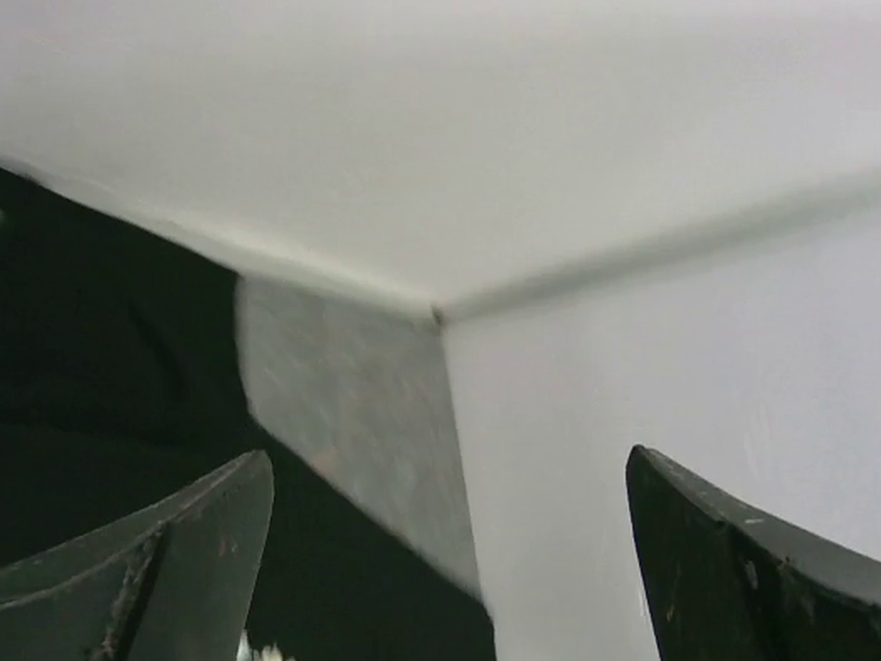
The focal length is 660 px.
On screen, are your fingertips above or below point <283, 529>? The fingertips appear above point <283, 529> in the frame.
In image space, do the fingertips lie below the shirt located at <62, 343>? Yes.
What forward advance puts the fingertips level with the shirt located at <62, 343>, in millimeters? About 165 mm, forward only.
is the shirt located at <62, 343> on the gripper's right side No
